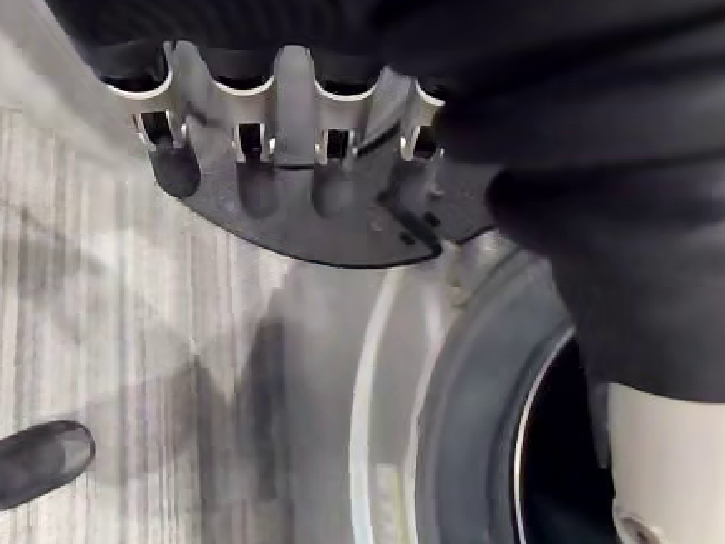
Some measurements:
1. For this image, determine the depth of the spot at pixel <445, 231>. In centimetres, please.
Its depth is about 27.1 cm.
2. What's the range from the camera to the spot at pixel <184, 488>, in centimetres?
Its depth is about 55.2 cm.
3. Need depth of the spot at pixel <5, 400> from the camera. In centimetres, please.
It's about 50.9 cm away.
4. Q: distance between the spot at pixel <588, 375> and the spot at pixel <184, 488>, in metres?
My estimate is 0.553 m.
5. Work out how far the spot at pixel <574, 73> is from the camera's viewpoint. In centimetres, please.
Its depth is about 5.1 cm.
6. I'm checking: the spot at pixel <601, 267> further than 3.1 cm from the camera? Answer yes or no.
Yes
